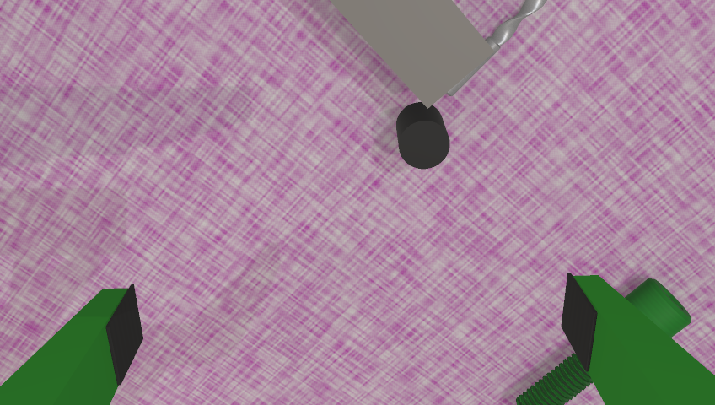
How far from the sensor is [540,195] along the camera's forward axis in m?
0.345

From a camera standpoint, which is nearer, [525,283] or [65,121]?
[65,121]

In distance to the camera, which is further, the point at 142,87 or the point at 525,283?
the point at 525,283

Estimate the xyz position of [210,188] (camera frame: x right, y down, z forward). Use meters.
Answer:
(-0.079, -0.007, 0.346)

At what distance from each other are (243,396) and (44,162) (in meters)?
0.183

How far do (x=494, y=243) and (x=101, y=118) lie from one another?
0.218 meters

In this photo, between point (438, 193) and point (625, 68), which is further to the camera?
point (438, 193)

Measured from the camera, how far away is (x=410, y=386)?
40.1cm

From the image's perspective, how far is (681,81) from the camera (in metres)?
0.318

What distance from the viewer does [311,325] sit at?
0.383 metres

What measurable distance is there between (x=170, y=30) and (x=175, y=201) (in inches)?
3.57

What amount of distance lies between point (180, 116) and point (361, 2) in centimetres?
11.6

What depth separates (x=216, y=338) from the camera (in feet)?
1.272

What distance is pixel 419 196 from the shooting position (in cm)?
34.6

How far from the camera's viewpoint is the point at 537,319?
37.9cm

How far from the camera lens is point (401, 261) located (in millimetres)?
364

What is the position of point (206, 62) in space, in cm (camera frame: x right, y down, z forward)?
(-7.4, -6.8, 31.7)
